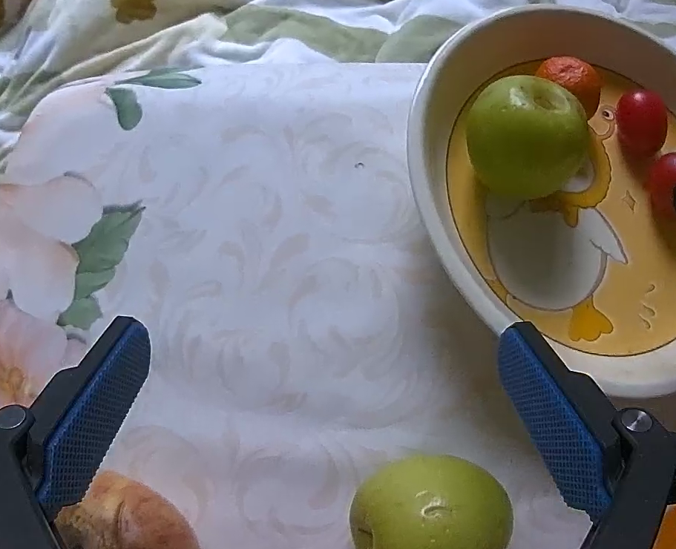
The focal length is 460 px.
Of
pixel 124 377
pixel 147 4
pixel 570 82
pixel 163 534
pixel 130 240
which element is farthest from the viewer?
pixel 147 4

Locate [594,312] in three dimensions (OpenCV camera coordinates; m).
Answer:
(0.110, 0.020, 0.175)

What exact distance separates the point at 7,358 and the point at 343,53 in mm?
424

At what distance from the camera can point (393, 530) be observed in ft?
0.396

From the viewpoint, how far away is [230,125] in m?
0.220

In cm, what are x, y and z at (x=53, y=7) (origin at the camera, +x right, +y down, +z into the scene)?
(-40.3, -35.5, 46.6)

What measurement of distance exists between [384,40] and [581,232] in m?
0.363

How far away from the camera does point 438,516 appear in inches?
4.69

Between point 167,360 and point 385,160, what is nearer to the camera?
point 167,360

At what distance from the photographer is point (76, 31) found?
45.7cm

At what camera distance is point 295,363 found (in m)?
0.183

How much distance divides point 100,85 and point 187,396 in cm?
19.7

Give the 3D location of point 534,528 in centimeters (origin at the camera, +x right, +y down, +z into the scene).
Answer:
(8.0, 10.9, 15.6)

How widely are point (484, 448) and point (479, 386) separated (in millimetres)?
26

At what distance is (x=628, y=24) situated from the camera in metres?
0.189

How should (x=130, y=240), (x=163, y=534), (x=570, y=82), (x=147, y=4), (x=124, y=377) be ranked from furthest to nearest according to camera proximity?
(x=147, y=4)
(x=130, y=240)
(x=570, y=82)
(x=163, y=534)
(x=124, y=377)

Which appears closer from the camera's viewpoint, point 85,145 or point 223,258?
point 223,258

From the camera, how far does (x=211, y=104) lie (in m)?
0.224

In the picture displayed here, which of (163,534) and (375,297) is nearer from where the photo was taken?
(163,534)

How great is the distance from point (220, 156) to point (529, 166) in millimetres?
143

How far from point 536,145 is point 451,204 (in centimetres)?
4.7

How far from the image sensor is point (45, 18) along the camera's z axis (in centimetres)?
46.7

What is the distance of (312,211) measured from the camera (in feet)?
0.666
